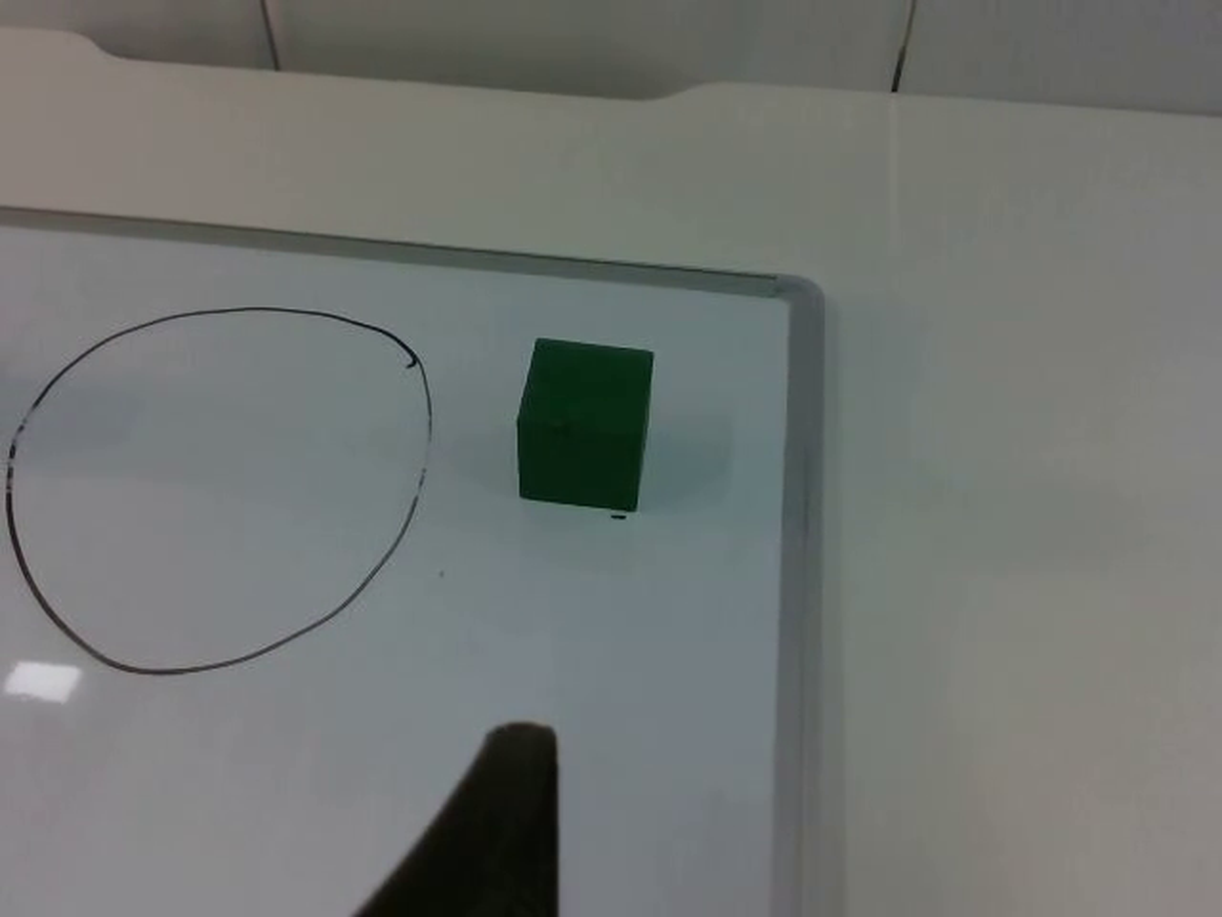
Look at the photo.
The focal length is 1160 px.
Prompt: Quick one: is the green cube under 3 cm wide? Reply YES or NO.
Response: NO

